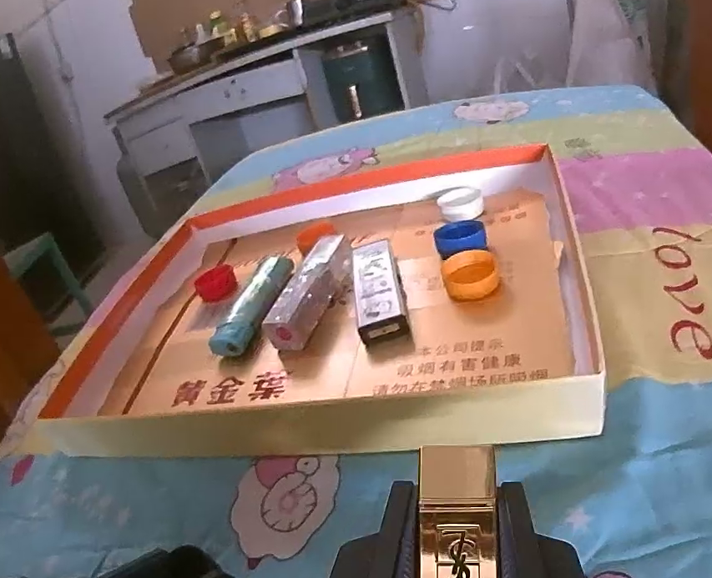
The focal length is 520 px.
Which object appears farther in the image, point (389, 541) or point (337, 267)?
point (337, 267)

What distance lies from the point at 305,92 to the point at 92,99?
1.502 m

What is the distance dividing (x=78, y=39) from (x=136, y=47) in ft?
1.365

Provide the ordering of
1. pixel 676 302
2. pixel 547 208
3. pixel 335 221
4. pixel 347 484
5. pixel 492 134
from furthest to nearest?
pixel 492 134 > pixel 335 221 > pixel 547 208 > pixel 676 302 > pixel 347 484

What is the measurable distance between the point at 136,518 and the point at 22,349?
234mm

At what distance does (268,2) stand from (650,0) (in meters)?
1.513

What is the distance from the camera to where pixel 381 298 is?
264 millimetres

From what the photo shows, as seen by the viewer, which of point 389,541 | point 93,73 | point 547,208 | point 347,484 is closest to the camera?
point 389,541

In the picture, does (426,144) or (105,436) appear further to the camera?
(426,144)

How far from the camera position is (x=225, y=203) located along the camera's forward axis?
55.2 cm

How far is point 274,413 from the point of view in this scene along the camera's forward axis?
196 millimetres

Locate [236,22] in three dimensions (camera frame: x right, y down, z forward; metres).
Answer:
(-0.580, -1.191, 2.055)

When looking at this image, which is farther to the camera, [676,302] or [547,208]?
[547,208]

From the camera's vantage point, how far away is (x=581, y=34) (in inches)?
50.53

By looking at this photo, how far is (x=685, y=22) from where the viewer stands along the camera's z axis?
116.6 centimetres

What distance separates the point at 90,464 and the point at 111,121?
2019 mm

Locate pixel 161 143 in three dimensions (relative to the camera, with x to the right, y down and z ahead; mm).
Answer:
(-795, -592, 1919)

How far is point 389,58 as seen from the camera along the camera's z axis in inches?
65.38

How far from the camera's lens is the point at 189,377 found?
28.8 cm

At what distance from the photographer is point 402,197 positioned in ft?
1.237

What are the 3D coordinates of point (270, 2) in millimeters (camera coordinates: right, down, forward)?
(-426, -1243, 1981)

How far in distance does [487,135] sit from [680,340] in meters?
0.331

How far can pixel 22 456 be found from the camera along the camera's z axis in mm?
288
